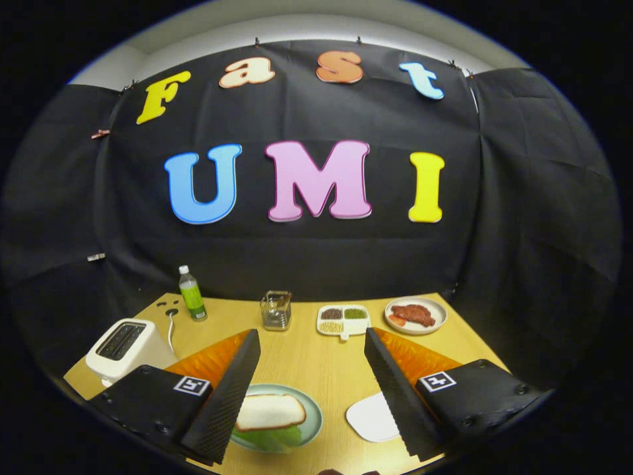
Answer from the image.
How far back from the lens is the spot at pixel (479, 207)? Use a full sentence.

The distance between the lens and the spot at pixel (479, 207) is 29.8 in.

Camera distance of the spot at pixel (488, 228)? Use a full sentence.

Relative to the camera, the spot at pixel (488, 228) sits at a depth of 28.4 in.

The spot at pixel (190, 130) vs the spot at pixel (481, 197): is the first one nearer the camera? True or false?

True.

